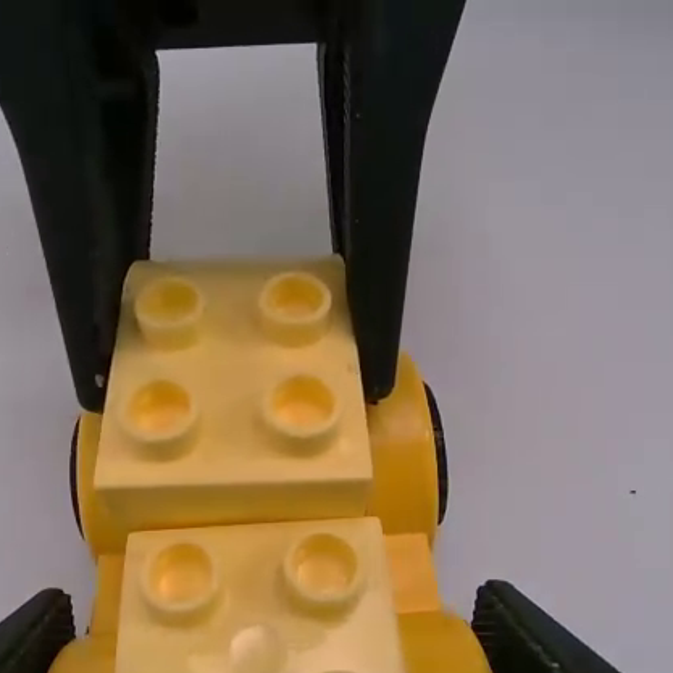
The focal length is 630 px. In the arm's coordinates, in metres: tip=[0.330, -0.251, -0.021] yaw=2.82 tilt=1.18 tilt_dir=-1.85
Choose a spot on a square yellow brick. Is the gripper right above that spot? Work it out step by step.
Square yellow brick: at (257, 647)
Where the gripper would land: (273, 622)
Offset right in the picture: about 0.000 m
Offset up in the picture: about -0.013 m
Picture right, in the arm's axes = (cos(yaw), sin(yaw)) = (cos(2.82), sin(2.82)) = (-0.949, 0.316)
Picture up, in the arm's axes = (-sin(yaw), cos(yaw)) = (-0.316, -0.949)
Move = offset right * picture right + offset up * picture up = 0.000 * (-0.949, 0.316) + (-0.013) * (-0.316, -0.949) = (0.004, 0.012) m
New position = tip + move = (0.330, -0.251) + (0.004, 0.012) = (0.334, -0.239) m
Length of the move = sqrt(0.004^2 + 0.012^2) = 0.013 m
Lined up (within 0.02 m)? 0.013 < 0.02, so yes
